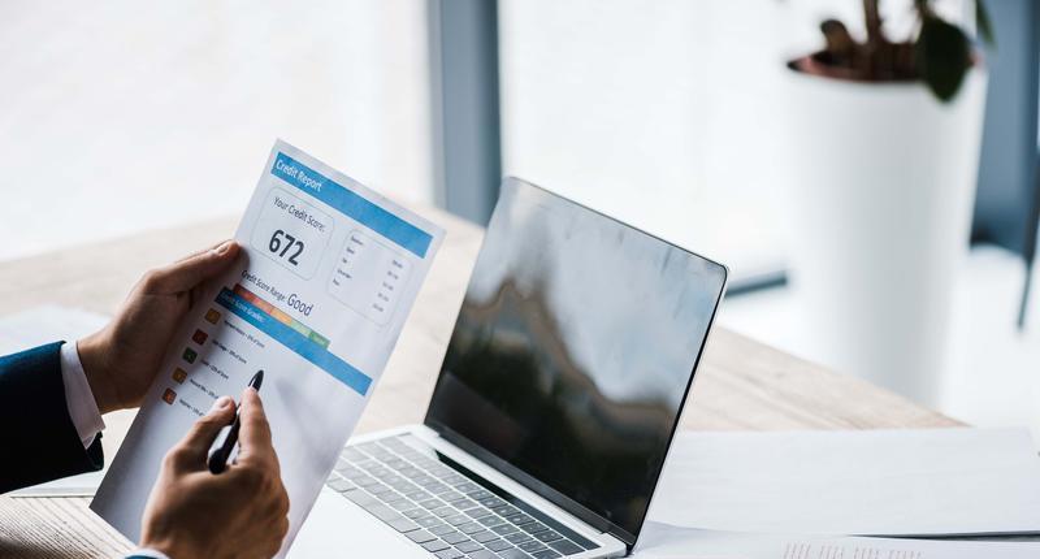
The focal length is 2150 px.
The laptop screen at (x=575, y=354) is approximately 0.25 m in width.
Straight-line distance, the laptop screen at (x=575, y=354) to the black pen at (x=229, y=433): 0.31 m.
